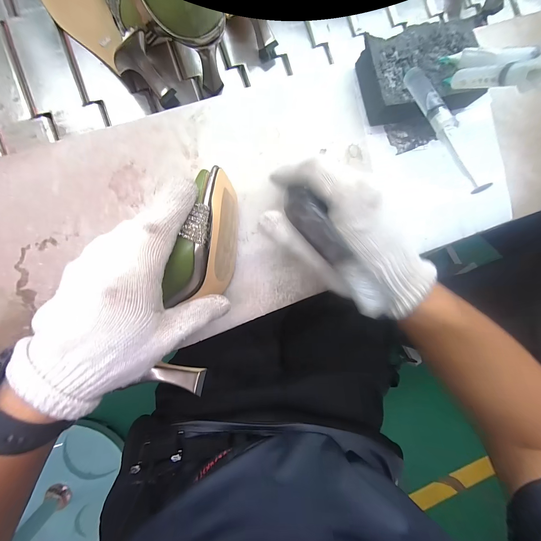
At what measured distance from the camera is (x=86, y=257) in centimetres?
19.0

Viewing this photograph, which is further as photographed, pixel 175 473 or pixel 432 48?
pixel 175 473

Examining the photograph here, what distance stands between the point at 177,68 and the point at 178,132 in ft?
0.442

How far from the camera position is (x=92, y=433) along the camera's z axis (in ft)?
3.028

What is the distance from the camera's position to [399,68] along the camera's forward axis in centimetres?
26.2

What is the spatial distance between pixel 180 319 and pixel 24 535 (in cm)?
118.1

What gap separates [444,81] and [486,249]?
18.15 inches

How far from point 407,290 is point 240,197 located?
193 millimetres

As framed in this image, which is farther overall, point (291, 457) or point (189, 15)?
point (291, 457)

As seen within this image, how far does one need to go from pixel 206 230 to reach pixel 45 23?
38.4 cm

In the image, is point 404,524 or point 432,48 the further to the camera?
point 432,48

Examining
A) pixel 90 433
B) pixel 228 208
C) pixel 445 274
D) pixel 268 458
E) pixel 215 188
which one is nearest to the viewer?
pixel 215 188

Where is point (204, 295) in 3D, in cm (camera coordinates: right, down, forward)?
(-5.9, 2.2, 21.3)

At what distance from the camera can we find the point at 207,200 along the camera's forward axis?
0.649 ft

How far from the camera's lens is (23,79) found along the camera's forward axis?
30.0 centimetres

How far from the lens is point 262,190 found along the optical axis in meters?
0.277

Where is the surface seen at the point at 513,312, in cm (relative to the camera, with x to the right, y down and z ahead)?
(53.2, 9.1, 52.3)

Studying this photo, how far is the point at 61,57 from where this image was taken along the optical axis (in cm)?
30.5

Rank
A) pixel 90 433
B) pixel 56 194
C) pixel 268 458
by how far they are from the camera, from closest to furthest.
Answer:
pixel 56 194
pixel 268 458
pixel 90 433

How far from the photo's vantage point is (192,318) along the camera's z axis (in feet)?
0.654

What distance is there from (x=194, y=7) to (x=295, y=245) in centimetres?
23.5

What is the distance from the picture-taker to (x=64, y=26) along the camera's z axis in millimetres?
305

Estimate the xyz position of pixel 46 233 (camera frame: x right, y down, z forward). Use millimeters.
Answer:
(-234, -38, 250)
